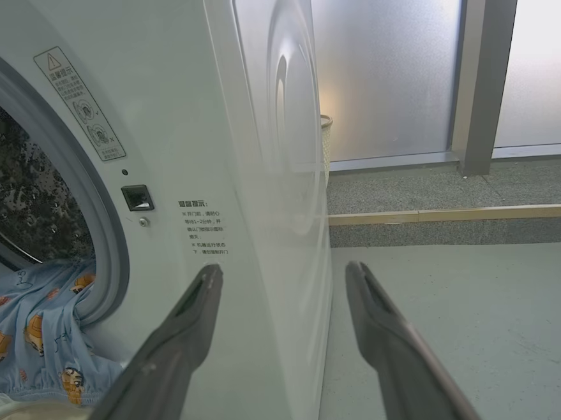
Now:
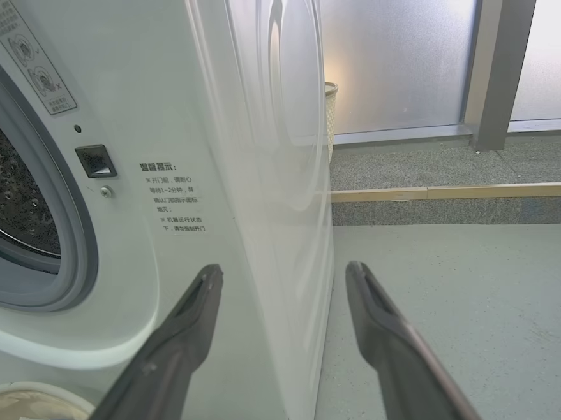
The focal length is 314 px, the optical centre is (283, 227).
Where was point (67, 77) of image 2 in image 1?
[121, 133]
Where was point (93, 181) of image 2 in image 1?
[133, 214]
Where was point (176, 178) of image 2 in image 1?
[207, 212]
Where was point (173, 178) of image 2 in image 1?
[204, 212]
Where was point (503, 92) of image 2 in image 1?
[485, 121]
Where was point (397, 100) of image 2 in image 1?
[388, 129]
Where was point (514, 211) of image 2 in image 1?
[501, 231]
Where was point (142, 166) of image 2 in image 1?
[180, 202]
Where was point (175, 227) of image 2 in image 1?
[203, 250]
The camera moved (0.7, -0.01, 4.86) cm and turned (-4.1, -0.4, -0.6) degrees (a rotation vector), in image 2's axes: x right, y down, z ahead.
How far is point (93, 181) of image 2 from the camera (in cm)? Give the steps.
Same point in image 1: (133, 214)
Lens distortion: small
Without the rotation = (133, 214) rotated by (4.1, 0.4, 0.6) degrees = (135, 190)
Parallax in x = 135 - 93 = 42 px
Pixels from centre = 135 - 283 = -148 px
Depth = (focal length * move right - pixels from centre * move ahead) / parallax = (314 * 0.7 - (-148) * 4.86) / 42 = (219.8 - (-719.28)) / 42 = 939.08 / 42 = 22.4 cm
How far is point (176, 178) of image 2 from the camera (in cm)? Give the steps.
Same point in image 1: (207, 212)
Lens distortion: small
Without the rotation = (207, 212) rotated by (4.1, 0.4, 0.6) degrees = (209, 189)
Parallax in x = 209 - 176 = 33 px
Pixels from centre = 209 - 283 = -74 px
Depth = (focal length * move right - pixels from centre * move ahead) / parallax = (314 * 0.7 - (-74) * 4.86) / 33 = (219.8 - (-359.64)) / 33 = 579.44 / 33 = 17.6 cm
